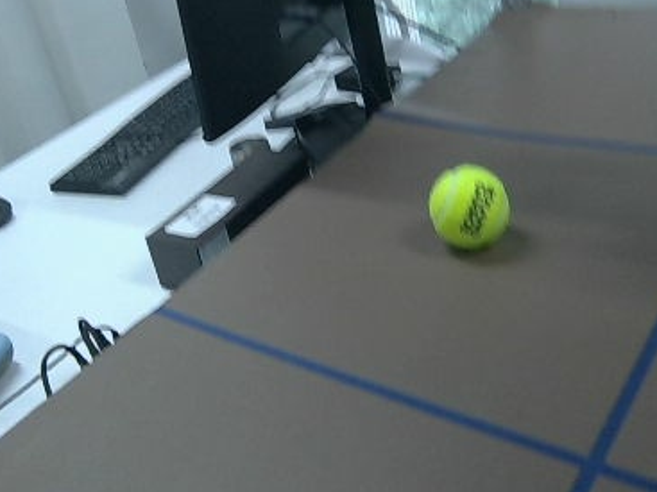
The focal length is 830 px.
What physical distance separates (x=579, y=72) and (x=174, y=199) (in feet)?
1.977

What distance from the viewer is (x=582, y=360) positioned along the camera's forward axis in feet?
2.335

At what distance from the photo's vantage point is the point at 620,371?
2.271 ft

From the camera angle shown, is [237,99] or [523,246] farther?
[237,99]

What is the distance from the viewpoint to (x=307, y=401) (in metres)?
0.720

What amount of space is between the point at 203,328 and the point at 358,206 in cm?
24.1

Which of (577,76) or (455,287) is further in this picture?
(577,76)

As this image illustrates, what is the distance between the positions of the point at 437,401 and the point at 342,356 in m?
0.100

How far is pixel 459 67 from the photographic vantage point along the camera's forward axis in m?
1.197

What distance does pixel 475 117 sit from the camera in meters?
1.066

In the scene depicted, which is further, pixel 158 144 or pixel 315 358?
pixel 158 144

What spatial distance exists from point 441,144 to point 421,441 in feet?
1.508

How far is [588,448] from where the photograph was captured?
623mm

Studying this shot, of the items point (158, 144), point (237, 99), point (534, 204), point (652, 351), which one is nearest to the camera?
point (652, 351)

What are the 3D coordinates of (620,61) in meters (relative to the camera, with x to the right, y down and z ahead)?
(0.388, -0.246, 1.122)

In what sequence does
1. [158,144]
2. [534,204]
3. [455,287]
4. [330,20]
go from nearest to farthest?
[455,287] → [534,204] → [330,20] → [158,144]

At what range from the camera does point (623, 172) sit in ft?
2.950

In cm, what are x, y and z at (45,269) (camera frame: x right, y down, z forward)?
(-38.5, 3.2, 111.2)

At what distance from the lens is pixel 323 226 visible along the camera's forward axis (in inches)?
36.25

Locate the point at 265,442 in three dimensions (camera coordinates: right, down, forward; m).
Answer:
(-0.051, 0.159, 0.681)

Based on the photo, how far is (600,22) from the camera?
1236 mm

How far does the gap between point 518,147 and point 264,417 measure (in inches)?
18.42

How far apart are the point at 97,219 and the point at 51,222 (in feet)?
0.260
